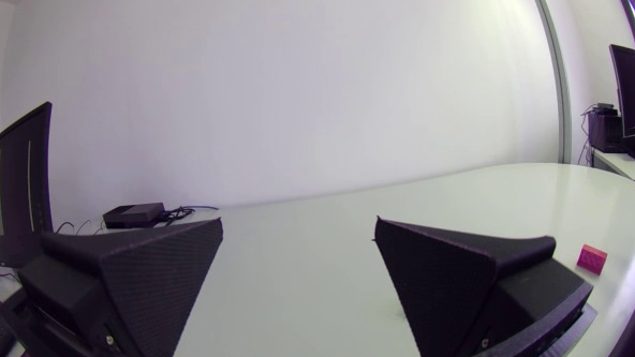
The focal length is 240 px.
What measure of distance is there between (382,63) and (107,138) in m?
1.074

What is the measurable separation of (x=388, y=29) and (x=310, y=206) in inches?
25.57

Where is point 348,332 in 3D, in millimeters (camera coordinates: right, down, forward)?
(42, 193, 260)

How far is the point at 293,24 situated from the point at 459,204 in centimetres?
73.0

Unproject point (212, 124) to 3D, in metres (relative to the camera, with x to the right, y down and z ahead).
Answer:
(-0.339, -0.172, 0.728)

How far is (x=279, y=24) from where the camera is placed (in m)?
0.666

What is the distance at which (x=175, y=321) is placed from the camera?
0.205ft

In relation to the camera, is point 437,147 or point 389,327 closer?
point 389,327

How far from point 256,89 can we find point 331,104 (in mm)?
243

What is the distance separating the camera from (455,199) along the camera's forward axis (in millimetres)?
598

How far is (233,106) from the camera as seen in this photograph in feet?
2.363

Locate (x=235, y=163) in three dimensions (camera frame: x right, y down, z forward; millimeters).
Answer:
(-269, -48, 768)

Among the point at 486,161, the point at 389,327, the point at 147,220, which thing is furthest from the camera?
the point at 486,161

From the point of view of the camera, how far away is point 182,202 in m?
0.785

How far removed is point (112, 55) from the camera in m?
0.609

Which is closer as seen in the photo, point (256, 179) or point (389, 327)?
point (389, 327)

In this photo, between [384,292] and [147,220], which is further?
[147,220]

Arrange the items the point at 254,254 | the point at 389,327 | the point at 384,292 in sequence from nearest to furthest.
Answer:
the point at 389,327 < the point at 384,292 < the point at 254,254

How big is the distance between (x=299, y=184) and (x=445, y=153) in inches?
21.57

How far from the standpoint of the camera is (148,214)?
0.641 metres

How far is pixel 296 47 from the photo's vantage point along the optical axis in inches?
27.28

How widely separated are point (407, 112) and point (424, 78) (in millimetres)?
143

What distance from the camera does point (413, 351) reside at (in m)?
0.209
